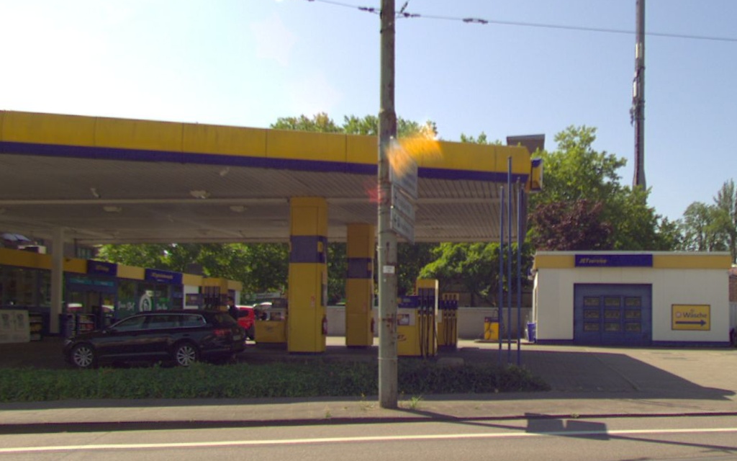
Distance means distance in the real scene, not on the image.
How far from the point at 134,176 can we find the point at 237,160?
3.87 m

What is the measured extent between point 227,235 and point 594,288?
1743cm

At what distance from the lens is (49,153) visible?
53.4 ft

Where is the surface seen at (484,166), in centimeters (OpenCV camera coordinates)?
(282, -151, 1727)

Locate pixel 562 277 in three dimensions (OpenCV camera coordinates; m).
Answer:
(9.55, 2.23, 34.46)

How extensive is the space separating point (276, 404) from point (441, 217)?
14328 millimetres

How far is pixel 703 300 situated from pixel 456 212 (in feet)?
53.3

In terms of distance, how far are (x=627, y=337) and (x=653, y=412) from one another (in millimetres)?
23625

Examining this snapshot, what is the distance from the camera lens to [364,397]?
41.8 feet

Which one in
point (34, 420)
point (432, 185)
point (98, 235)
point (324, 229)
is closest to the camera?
point (34, 420)

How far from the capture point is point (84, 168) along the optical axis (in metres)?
18.3

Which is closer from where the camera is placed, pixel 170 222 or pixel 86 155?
pixel 86 155

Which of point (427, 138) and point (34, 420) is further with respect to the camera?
point (427, 138)

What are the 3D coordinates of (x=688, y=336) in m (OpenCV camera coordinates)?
(15.35, 4.85, 32.86)

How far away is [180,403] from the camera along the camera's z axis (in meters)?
12.4

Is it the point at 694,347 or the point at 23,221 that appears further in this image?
the point at 694,347

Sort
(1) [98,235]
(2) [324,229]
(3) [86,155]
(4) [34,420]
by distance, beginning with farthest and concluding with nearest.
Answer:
(1) [98,235] → (2) [324,229] → (3) [86,155] → (4) [34,420]

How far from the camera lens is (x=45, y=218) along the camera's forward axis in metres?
27.1

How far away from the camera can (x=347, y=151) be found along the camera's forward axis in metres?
16.9

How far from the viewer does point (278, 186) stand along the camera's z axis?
1983 centimetres

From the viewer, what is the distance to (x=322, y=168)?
16.9m

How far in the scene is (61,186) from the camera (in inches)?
813

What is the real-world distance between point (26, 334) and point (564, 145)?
43.8 m
